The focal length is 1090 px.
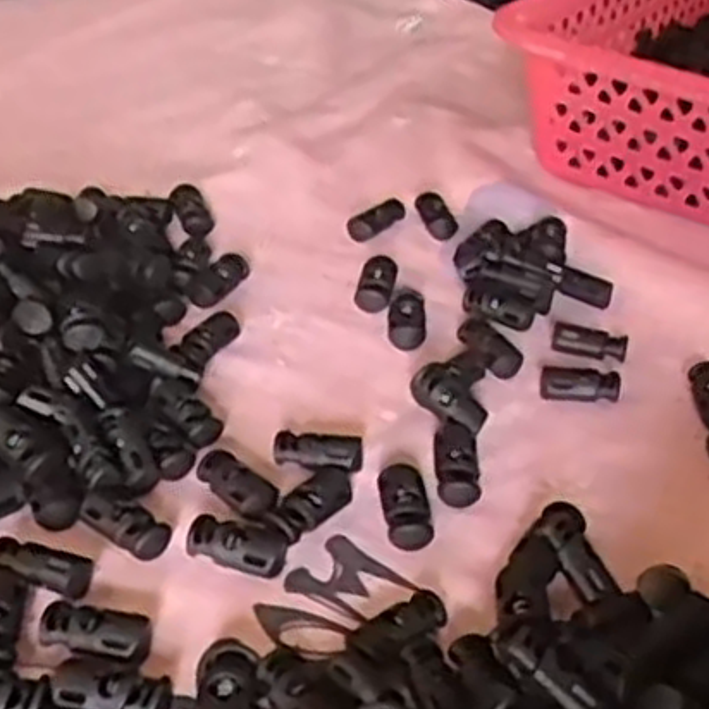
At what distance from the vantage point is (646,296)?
1.386ft

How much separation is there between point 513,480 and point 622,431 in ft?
0.15

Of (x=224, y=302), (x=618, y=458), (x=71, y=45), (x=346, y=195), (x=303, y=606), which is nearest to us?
(x=303, y=606)

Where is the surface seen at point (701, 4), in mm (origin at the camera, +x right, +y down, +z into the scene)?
(204, -206, 623)

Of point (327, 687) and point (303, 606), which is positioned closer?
point (327, 687)

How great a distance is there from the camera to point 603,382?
375mm

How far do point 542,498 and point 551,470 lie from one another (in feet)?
0.05

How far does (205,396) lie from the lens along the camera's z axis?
37.9 cm

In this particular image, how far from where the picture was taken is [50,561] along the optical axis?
0.30 metres

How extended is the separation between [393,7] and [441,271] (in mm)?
320

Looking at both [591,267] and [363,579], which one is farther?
[591,267]

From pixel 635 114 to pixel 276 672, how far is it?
11.27 inches

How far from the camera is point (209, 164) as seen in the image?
507mm

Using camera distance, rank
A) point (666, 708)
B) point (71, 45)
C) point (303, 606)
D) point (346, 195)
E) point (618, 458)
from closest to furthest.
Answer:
point (666, 708) → point (303, 606) → point (618, 458) → point (346, 195) → point (71, 45)

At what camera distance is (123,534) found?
316 millimetres

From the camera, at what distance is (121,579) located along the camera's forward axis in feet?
1.02

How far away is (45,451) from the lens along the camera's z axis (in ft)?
1.09

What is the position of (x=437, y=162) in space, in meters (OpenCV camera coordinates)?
(0.039, -0.090, 0.511)

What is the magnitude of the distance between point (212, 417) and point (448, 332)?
3.83 inches

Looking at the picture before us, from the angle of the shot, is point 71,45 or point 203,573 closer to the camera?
point 203,573

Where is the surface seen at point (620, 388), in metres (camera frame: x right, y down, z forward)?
(0.092, 0.012, 0.376)

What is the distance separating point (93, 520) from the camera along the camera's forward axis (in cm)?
32.2

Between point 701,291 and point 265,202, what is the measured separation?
0.19 meters
